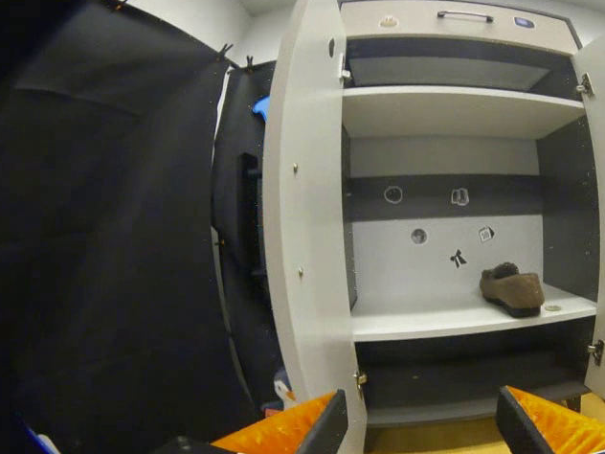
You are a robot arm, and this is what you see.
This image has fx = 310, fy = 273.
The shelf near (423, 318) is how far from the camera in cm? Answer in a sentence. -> The photo places the shelf near (423, 318) at a depth of 46.9 cm.
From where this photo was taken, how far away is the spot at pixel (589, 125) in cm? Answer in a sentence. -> The distance from the camera to the spot at pixel (589, 125) is 33.2 cm.
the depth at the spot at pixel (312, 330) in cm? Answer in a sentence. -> The distance between the lens and the spot at pixel (312, 330) is 25.3 cm.
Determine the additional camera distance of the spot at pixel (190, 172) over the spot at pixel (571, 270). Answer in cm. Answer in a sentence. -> The distance from the camera to the spot at pixel (190, 172) exceeds that to the spot at pixel (571, 270) by 51.2 cm.
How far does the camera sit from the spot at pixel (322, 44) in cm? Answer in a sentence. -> The z-distance from the camera to the spot at pixel (322, 44) is 31.3 cm.
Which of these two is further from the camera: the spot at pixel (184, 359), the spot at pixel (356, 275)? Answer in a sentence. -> From the camera's viewpoint, the farther of the spot at pixel (184, 359) and the spot at pixel (356, 275) is the spot at pixel (184, 359).
